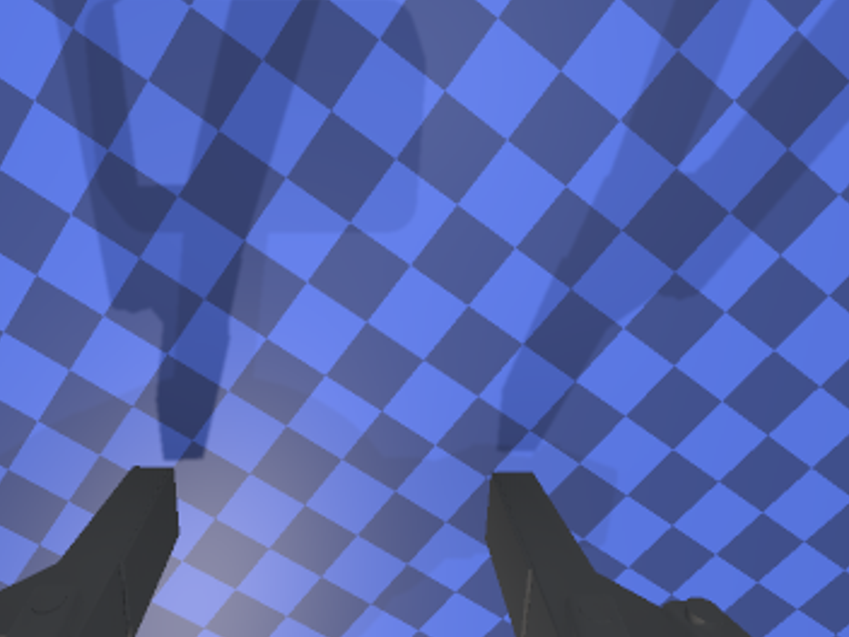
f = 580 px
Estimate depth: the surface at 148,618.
The camera is 0.144 metres from the surface at 148,618.
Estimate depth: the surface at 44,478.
The camera is 0.131 metres from the surface at 44,478.
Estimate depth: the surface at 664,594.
The camera is 0.144 metres from the surface at 664,594.
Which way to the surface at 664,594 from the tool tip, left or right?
For the surface at 664,594, it's right.
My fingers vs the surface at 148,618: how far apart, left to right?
Maybe 0.047 metres to the left.
